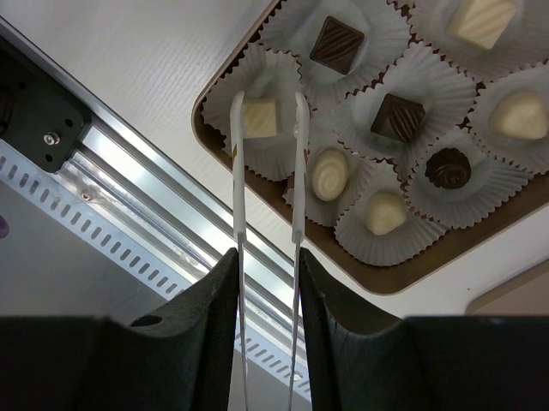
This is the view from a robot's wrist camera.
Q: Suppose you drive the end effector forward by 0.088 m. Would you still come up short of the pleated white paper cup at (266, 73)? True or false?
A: True
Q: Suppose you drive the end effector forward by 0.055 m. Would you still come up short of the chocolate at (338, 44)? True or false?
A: True
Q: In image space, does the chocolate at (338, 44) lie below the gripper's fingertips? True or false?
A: False
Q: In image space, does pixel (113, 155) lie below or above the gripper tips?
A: Above
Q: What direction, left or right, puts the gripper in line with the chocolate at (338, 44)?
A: right
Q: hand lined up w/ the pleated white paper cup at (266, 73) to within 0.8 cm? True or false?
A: False
